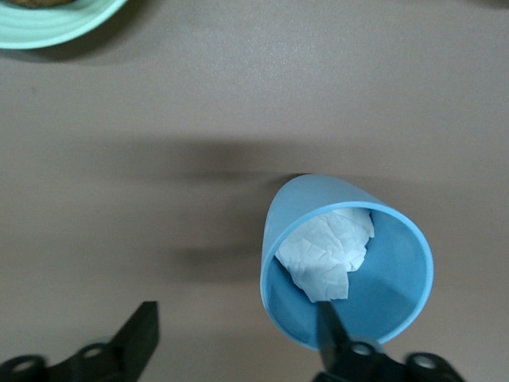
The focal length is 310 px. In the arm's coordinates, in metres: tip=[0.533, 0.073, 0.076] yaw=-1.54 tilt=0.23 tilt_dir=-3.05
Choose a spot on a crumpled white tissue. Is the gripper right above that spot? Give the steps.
Crumpled white tissue: at (325, 251)
Spot straight below the gripper: (242, 239)
Gap right in the picture: about 0.054 m
Gap up in the picture: about 0.015 m (measured in the arm's xy plane; from this camera angle, the point appears below the landing spot)
Picture right, in the arm's axes = (cos(yaw), sin(yaw)) = (cos(-1.54), sin(-1.54)) = (0.031, -1.000)
Picture up, in the arm's axes = (-sin(yaw), cos(yaw)) = (1.000, 0.031)
Move = gap right * picture right + gap up * picture up = 0.054 * (0.031, -1.000) + 0.015 * (1.000, 0.031) = (0.017, -0.054) m
New position = tip + move = (0.533, 0.073) + (0.017, -0.054) = (0.550, 0.019) m
Length of the move = sqrt(0.017^2 + (-0.054)^2) = 0.057 m
Lined up (within 0.02 m)? 0.057 >= 0.02, so no
